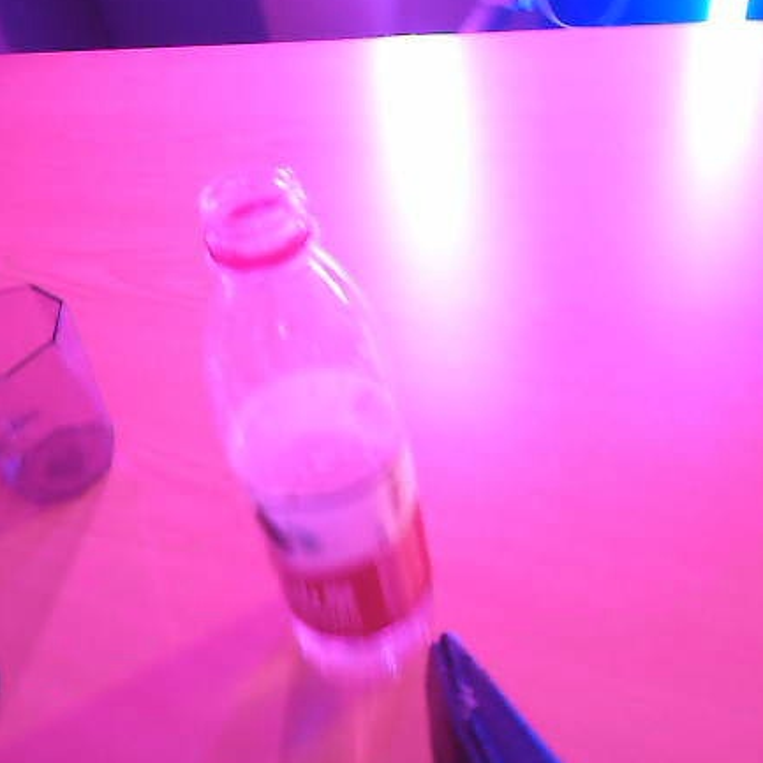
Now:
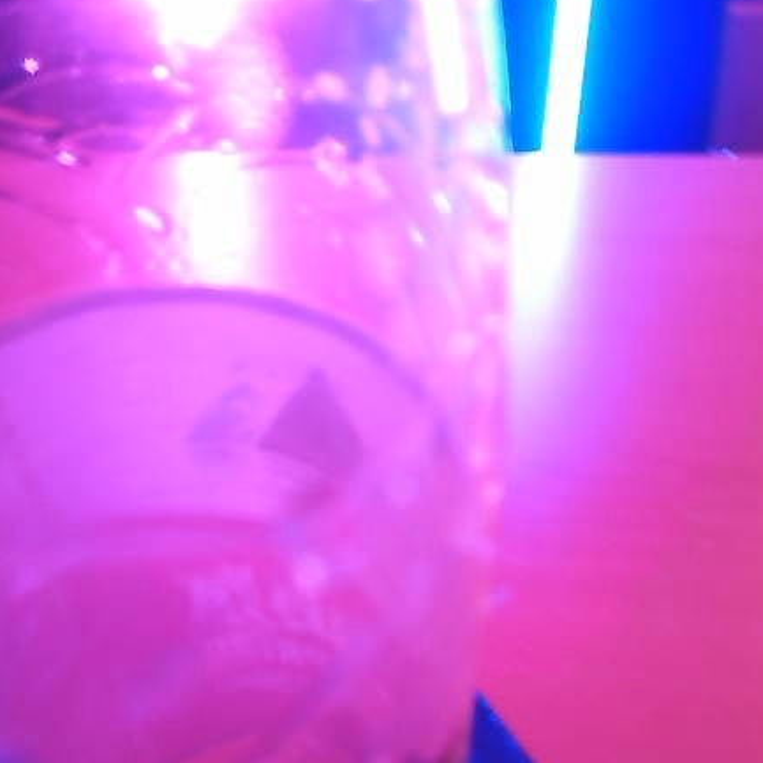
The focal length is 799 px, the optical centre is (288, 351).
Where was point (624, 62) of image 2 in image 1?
out of view
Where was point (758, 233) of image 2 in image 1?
out of view
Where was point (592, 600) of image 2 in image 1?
[567, 391]
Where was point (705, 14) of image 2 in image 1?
out of view
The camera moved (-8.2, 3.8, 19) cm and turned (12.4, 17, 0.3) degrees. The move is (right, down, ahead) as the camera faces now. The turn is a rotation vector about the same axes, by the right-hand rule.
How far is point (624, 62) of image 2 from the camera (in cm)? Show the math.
Match in image 1: out of view, so can't triangulate
Estimated depth ≈ 105.8 cm
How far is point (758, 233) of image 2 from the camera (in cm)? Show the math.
Match in image 1: out of view, so can't triangulate
Estimated depth ≈ 54.2 cm
